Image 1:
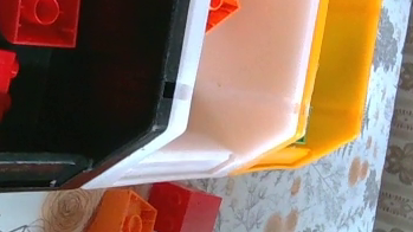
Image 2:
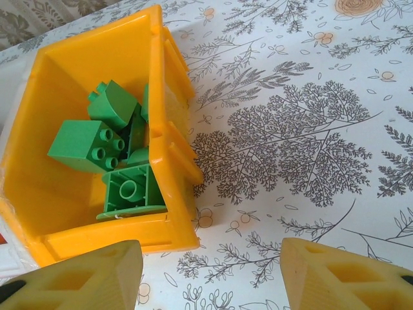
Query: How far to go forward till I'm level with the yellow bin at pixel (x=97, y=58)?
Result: The yellow bin at pixel (x=97, y=58): 16.9 cm.
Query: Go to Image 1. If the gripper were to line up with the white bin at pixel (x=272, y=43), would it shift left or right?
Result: For the white bin at pixel (x=272, y=43), it's right.
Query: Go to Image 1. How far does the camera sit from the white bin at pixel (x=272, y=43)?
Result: Roughly 29.3 cm from the viewpoint.
